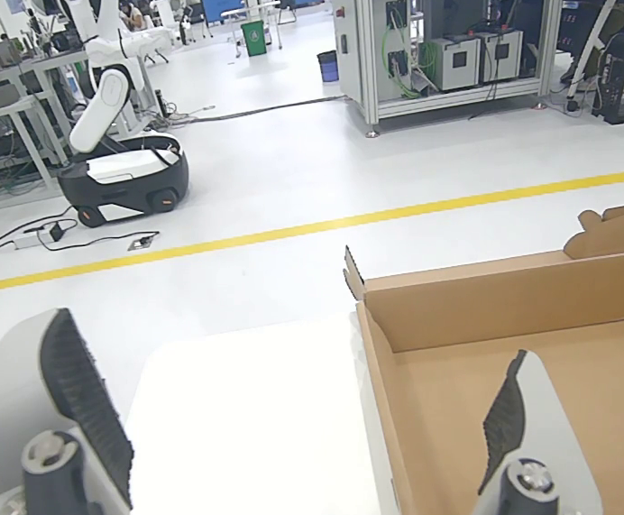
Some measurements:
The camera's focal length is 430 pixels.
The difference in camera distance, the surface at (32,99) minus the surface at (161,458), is 8.9ft.
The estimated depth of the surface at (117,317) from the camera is 5.9ft.
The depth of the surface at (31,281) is 7.2ft.
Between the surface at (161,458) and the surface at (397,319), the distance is 0.8ft.
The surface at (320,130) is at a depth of 11.3ft.
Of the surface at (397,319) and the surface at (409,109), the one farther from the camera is the surface at (409,109).
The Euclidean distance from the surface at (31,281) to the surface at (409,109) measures 8.4ft.
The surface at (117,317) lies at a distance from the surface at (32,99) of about 7.1ft.
